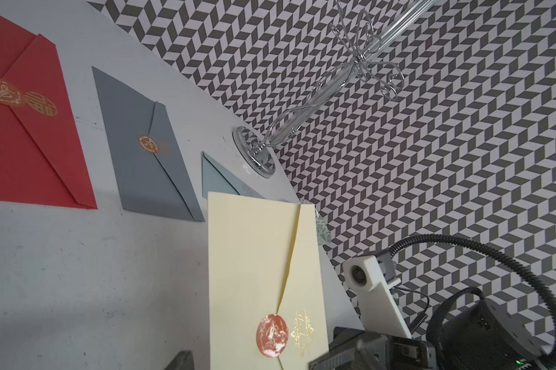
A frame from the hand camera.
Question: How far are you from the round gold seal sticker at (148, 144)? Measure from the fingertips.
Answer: Approx. 13.2 in

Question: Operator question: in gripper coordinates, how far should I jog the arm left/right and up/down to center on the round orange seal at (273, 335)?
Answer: Right: 0.4 in; down: 3.2 in

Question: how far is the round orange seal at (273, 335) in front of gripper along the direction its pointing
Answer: Approx. 2.9 in

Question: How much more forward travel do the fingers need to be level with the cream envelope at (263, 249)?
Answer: Approx. 4.5 in

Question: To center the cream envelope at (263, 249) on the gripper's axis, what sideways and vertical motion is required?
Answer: Right: 0.1 in; down: 1.3 in

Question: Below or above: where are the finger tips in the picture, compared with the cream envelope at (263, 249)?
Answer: Below

